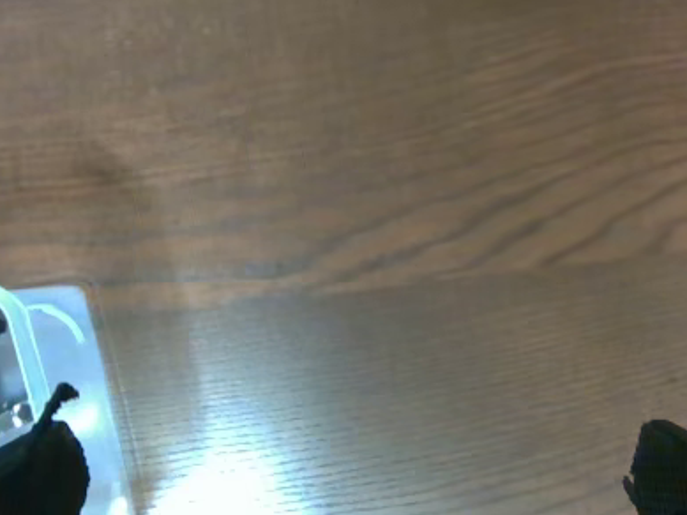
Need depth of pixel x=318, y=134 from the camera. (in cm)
34.9

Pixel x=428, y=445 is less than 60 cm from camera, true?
yep

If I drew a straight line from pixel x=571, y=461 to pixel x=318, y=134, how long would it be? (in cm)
26.1

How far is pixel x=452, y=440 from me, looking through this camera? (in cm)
36.0

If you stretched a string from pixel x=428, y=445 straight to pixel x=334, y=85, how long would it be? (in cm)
23.1

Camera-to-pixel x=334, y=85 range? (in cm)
34.8

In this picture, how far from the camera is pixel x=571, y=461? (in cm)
36.2

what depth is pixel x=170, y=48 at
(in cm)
34.5

